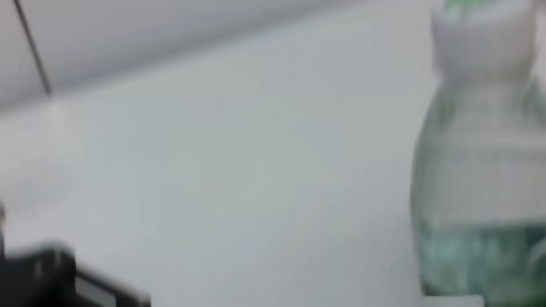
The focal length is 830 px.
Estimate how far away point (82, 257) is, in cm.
54.1
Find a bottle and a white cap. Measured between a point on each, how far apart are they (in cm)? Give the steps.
Bottle: pixel (495, 190), depth ≈ 27.5 cm
White cap: pixel (485, 20), depth ≈ 26.5 cm
Gap across the image ≈ 5.4 cm
Depth gap = 27.5 - 26.5 = 1.0 cm
Distance = √(gap across the image² + depth gap²) = √(5.4² + 1.0²) = 5.5 cm
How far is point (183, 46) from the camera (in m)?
0.777
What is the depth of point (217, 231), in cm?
53.8
